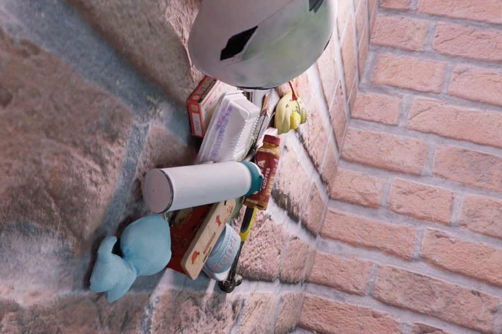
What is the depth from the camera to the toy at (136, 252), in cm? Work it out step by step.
Opposite edges: (89, 283), (170, 229)
Actual span across the line of sight ≈ 14.1 cm
Span in the image = √((170 − 89)² + (283 − 229)²) = 97 px
Focal length ≈ 510 px
Distance from the camera = focal length × actual span ÷ span in the image = 510 × 14.1 ÷ 97 = 74.1 cm
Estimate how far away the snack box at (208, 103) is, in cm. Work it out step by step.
Opposite edges: (228, 84), (192, 135)
Actual span across the line of sight ≈ 11.2 cm
Span in the image = √((228 − 192)² + (135 − 84)²) = 62 px
Distance from the camera = focal length × actual span ÷ span in the image = 510 × 11.2 ÷ 62 = 92.1 cm
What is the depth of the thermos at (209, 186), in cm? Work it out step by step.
Opposite edges: (142, 193), (260, 172)
Actual span across the line of sight ≈ 19.5 cm
Span in the image = √((260 − 142)² + (193 − 172)²) = 120 px
Distance from the camera = focal length × actual span ÷ span in the image = 510 × 19.5 ÷ 120 = 82.9 cm
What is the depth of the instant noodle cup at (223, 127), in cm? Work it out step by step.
Opposite edges: (241, 90), (215, 162)
Actual span across the line of sight ≈ 14.2 cm
Span in the image = √((241 − 215)² + (162 − 90)²) = 77 px
Distance from the camera = focal length × actual span ÷ span in the image = 510 × 14.2 ÷ 77 = 94.1 cm
